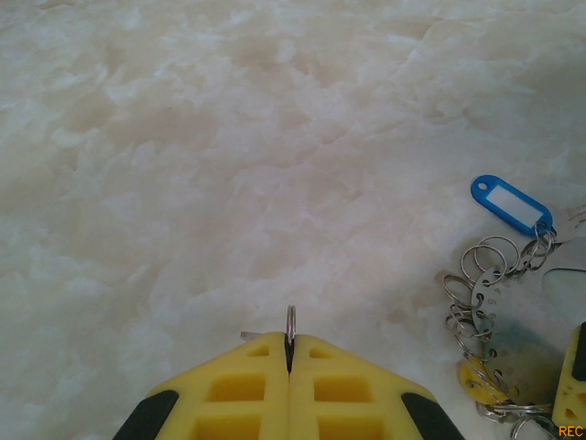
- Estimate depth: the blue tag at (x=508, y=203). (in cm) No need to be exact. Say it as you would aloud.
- twenty-two centimetres
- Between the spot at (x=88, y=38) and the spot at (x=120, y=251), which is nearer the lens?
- the spot at (x=120, y=251)
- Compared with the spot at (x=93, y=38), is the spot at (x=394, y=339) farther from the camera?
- no
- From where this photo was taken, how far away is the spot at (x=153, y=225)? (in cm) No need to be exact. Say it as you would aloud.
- twenty-two centimetres
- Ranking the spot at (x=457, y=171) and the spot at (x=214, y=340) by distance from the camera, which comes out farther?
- the spot at (x=457, y=171)
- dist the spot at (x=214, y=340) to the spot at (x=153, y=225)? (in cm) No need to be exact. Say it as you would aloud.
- eight centimetres
